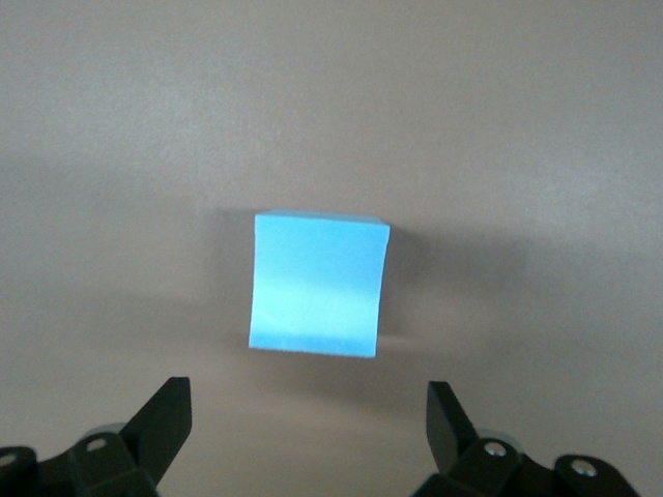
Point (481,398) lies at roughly 25.0 cm from the camera.
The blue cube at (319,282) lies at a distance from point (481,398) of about 14.5 cm.
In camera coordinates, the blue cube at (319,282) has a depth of 17.8 cm.
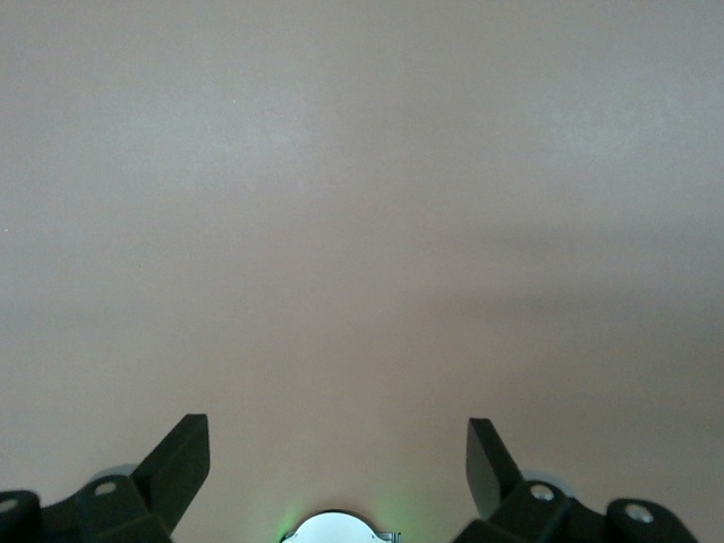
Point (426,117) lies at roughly 58.3 cm from the camera.
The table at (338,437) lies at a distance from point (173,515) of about 59.1 cm.
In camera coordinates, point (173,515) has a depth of 12.2 cm.
